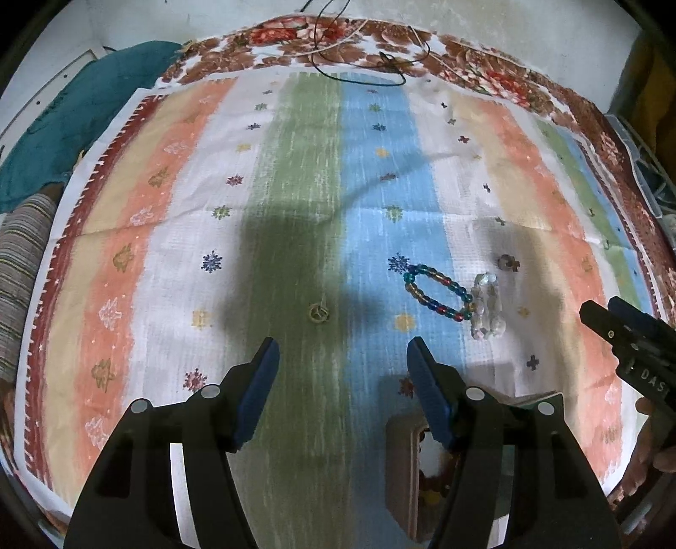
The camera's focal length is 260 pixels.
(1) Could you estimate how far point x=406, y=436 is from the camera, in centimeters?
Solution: around 14 cm
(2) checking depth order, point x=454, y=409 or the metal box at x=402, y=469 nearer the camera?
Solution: point x=454, y=409
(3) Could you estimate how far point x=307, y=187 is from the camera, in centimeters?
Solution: around 28 cm
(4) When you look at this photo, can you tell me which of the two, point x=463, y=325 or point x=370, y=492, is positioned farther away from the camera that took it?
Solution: point x=463, y=325
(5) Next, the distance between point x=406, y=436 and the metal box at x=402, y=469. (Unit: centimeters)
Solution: around 3 cm
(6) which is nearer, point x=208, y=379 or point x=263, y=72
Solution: point x=208, y=379
